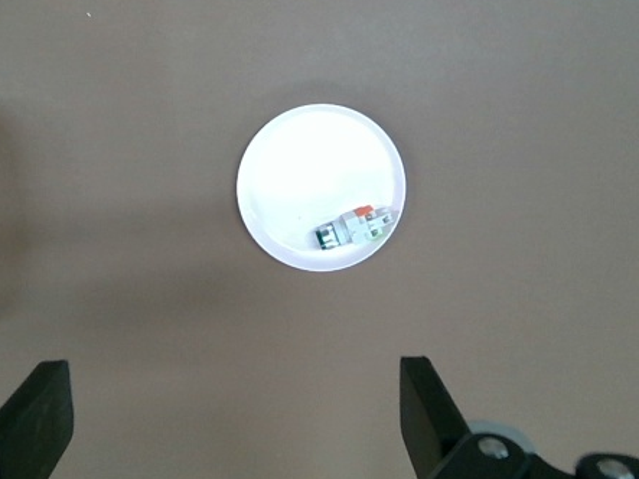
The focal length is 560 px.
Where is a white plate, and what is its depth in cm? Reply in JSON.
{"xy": [322, 162], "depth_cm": 62.2}
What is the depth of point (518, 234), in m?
0.631
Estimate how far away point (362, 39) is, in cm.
61.5
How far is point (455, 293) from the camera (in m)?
0.638
